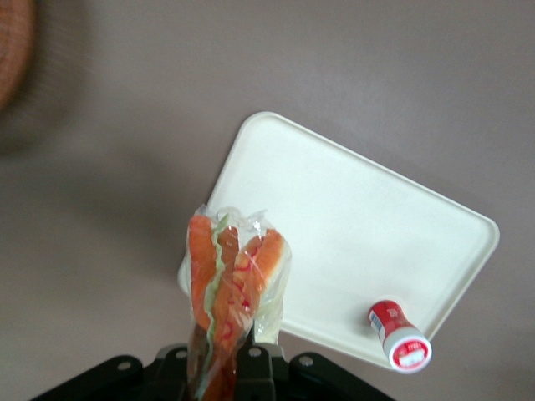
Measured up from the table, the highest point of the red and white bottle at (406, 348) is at 8.6 centimetres.
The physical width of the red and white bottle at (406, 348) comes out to 4.9 centimetres.
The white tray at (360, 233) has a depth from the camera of 44.0 centimetres.
